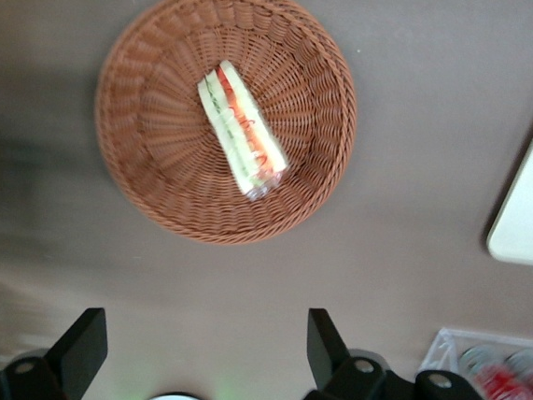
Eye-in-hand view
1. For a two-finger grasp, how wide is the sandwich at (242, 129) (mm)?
52
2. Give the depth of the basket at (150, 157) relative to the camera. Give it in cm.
46.7
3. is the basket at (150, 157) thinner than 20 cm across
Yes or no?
no
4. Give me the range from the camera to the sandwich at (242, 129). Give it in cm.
37.1
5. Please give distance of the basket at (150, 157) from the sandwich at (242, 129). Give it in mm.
153
